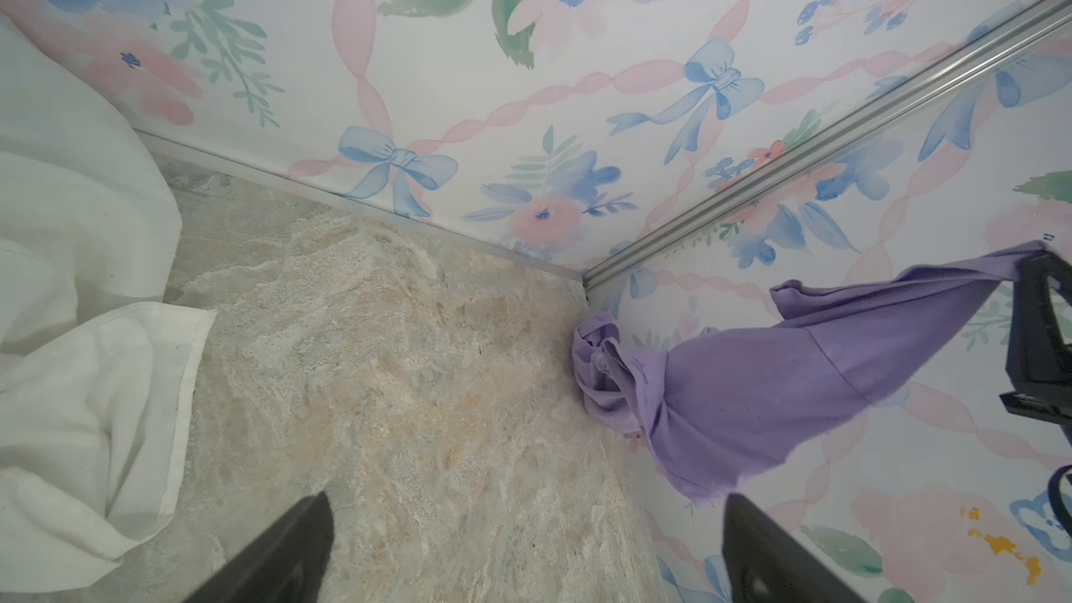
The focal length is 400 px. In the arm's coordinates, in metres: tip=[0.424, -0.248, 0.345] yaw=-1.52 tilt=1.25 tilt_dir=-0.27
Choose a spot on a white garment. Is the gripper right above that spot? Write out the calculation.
White garment: at (74, 399)
Spot straight below the gripper: (196, 587)
Error right in the picture: about -0.108 m
Error up in the picture: about 0.082 m
Picture right, in the arm's axes = (cos(yaw), sin(yaw)) = (cos(-1.52), sin(-1.52)) = (0.051, -0.999)
Picture up, in the arm's axes = (-sin(yaw), cos(yaw)) = (0.999, 0.051)
Move = error right * picture right + error up * picture up = -0.108 * (0.051, -0.999) + 0.082 * (0.999, 0.051) = (0.076, 0.112) m
Goal = tip + move = (0.424, -0.248) + (0.076, 0.112) = (0.500, -0.136) m
Length of the move = sqrt(0.076^2 + 0.112^2) = 0.135 m
Lined up (within 0.02 m)? 0.135 >= 0.02, so no
